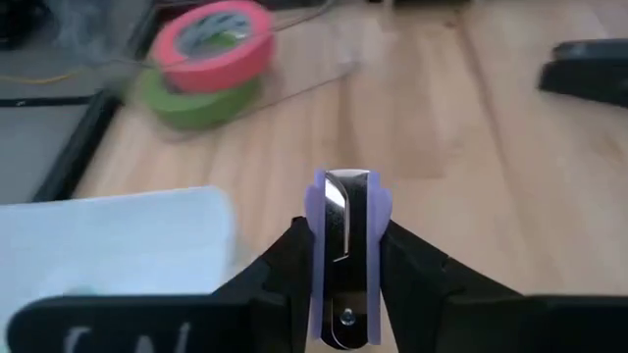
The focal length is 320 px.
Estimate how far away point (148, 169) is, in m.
0.305
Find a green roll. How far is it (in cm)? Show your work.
Position in the image: (197, 98)
Opposite edges: (141, 98), (246, 106)
Apparent span = sqrt((246 - 141)**2 + (106 - 98)**2) = 105 px
Actual span ~ 10.2 cm
Distance from the camera = focal length * actual span / apparent span = 320 * 10.2 / 105 = 31.1 cm
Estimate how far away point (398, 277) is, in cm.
8.1
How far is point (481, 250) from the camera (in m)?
0.228
